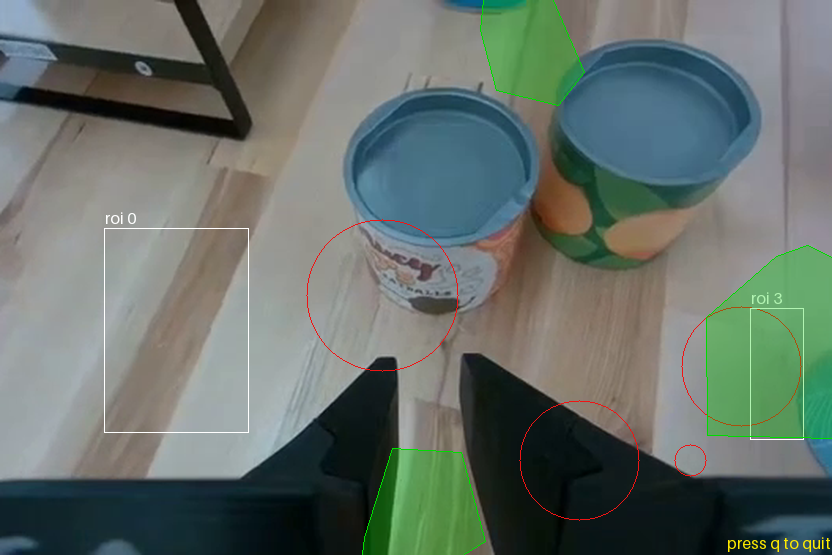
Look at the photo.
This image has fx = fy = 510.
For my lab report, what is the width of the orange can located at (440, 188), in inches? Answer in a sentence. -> It measures about 2.4 inches.
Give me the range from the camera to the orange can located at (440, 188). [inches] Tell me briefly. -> Estimated at 6.9 inches.
